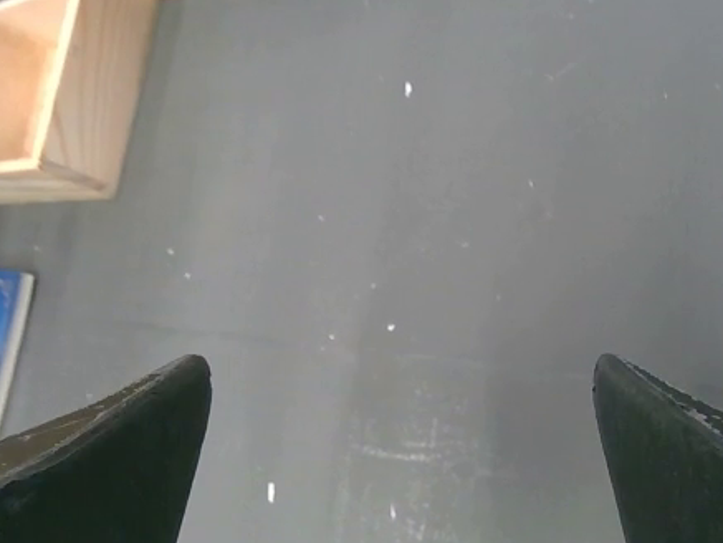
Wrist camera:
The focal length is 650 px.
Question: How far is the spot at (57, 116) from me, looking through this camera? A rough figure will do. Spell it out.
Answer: thirty-seven centimetres

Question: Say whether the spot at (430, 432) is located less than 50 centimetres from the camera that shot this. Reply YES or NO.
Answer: YES

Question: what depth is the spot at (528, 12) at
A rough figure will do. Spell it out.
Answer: twenty-seven centimetres

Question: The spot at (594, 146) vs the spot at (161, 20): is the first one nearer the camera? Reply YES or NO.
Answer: YES

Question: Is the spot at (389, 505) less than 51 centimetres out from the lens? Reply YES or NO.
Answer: YES

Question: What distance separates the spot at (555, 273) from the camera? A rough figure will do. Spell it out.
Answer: twenty-three centimetres

